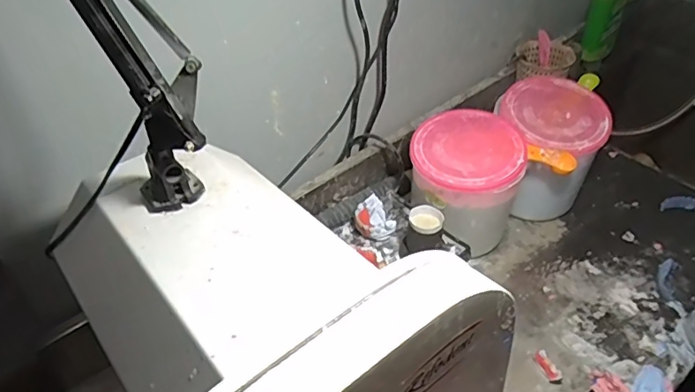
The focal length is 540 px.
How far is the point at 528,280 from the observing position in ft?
2.566

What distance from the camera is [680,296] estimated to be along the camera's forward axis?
2.443 ft

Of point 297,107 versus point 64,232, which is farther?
point 297,107

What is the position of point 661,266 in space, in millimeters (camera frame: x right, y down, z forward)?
(452, 101, 778)

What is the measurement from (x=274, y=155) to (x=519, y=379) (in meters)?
0.427

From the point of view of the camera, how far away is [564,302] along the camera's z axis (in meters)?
0.749

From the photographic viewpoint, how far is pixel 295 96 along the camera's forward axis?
0.716 m

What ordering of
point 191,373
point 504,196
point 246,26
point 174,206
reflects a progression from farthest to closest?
point 504,196
point 246,26
point 174,206
point 191,373

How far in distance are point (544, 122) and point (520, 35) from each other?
32.7 cm

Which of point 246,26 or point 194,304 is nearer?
point 194,304

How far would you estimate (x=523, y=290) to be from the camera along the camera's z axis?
76.9 cm

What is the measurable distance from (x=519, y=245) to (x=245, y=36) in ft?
1.649

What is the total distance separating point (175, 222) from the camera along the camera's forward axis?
0.431 meters

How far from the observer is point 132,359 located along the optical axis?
37.4 centimetres

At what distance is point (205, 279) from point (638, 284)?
0.643 meters

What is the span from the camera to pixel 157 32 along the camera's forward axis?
0.391m

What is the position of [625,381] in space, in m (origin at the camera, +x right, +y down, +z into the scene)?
(0.337, 0.225, 0.655)

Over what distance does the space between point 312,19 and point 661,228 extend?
24.37 inches

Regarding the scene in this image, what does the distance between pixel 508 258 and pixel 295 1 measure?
18.72 inches

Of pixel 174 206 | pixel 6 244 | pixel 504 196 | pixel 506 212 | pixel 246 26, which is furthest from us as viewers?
pixel 506 212

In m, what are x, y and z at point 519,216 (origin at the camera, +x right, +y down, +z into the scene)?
(0.271, 0.033, 0.851)

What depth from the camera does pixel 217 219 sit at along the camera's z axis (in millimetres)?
430

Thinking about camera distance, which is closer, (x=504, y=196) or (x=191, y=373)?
(x=191, y=373)
